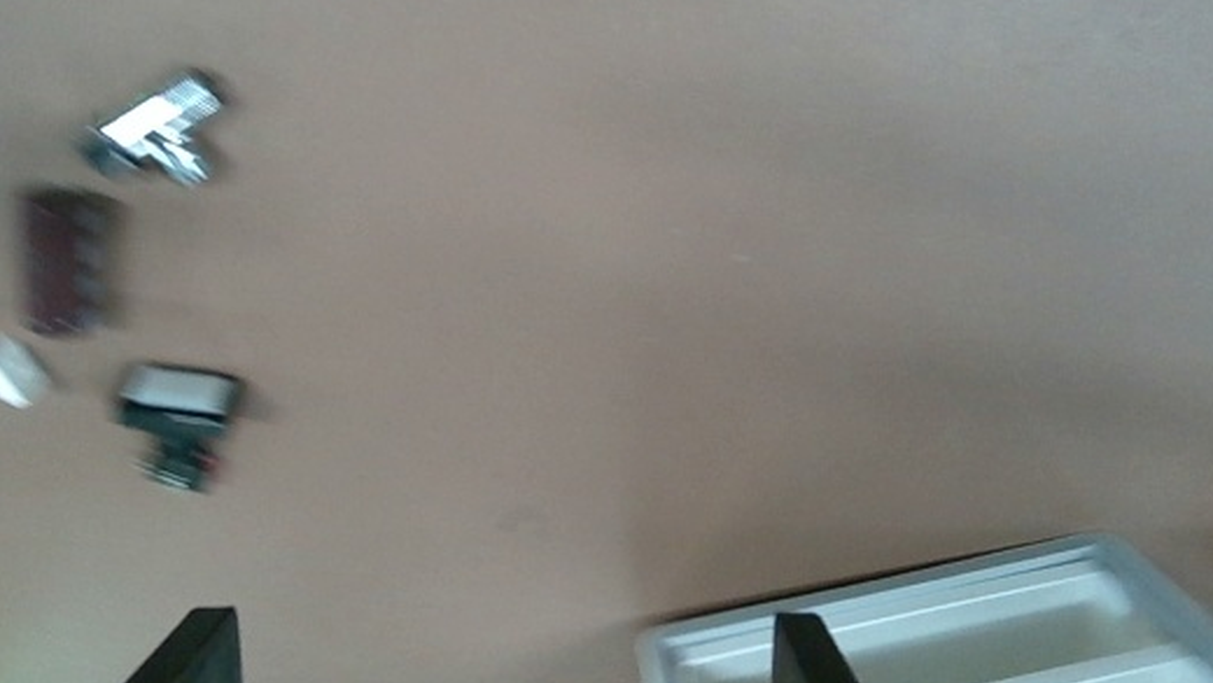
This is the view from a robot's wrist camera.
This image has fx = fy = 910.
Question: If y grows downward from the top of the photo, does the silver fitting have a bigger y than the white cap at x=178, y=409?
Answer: no

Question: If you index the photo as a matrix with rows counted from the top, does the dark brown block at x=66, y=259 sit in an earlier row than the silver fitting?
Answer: no

